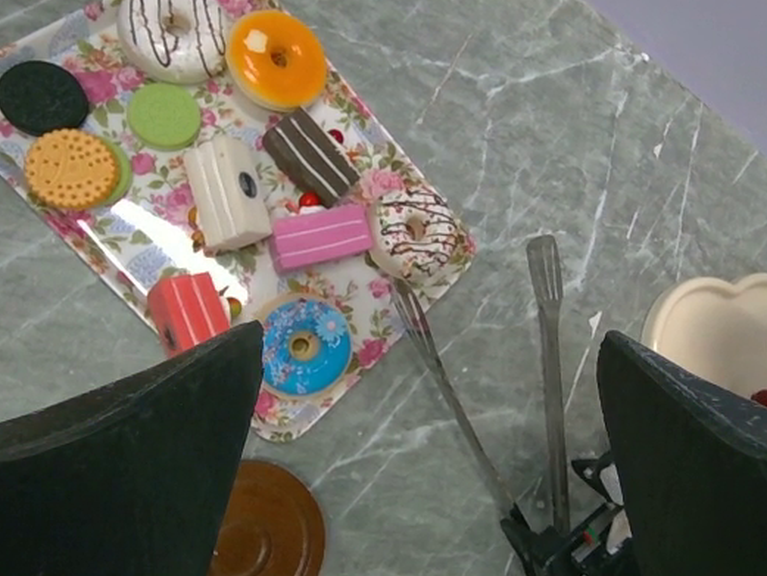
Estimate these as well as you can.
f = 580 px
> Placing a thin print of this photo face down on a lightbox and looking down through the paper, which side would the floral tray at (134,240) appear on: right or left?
right
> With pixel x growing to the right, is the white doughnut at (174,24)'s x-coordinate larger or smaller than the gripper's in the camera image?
smaller
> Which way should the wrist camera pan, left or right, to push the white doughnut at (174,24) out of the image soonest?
right
